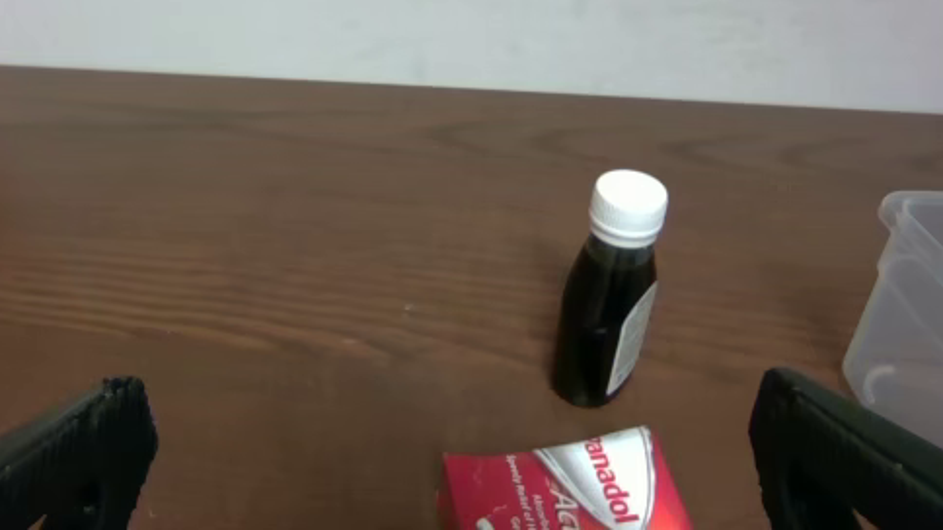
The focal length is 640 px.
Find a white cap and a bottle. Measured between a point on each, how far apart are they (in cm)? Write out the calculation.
White cap: at (630, 195), depth ≈ 25.6 cm
Bottle: at (612, 279), depth ≈ 26.7 cm
Difference in the image plane ≈ 3.6 cm
Depth difference = 26.7 - 25.6 = 1.1 cm
Distance = √(difference in the image plane² + depth difference²) = √(3.6² + 1.1²) = 3.8 cm
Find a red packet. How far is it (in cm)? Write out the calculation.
Pixel: (585, 484)
Edge pixels: (445, 478), (671, 478)
Size in pixels = 671 - 445 = 226 px
True size ≈ 8.4 cm
Distance from the camera = focal length × true size / size in pixels = 640 × 8.4 / 226 = 23.8 cm
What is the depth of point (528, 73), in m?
0.59
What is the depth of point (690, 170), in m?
0.49
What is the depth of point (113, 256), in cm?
39.3
